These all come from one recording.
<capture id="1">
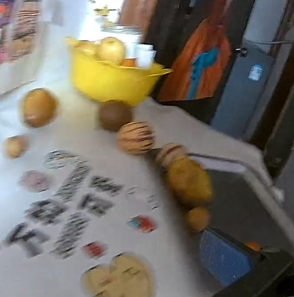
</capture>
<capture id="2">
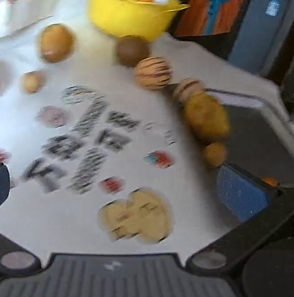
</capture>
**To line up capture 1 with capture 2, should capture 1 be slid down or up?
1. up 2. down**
1

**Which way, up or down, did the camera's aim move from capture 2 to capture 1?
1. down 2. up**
2

